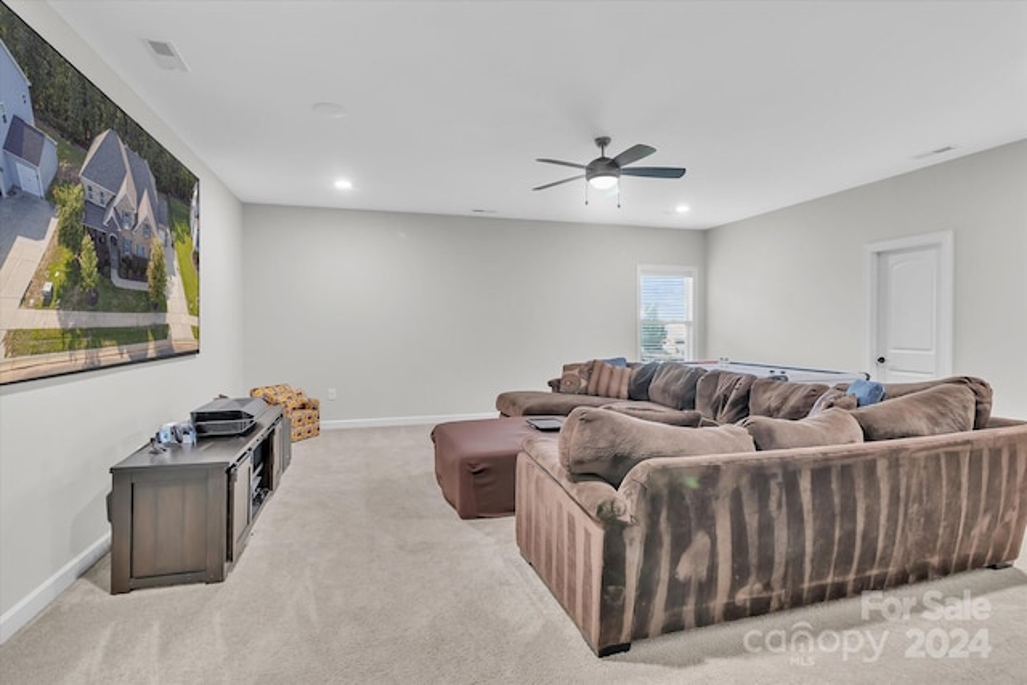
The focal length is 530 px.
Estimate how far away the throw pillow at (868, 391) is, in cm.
276.6
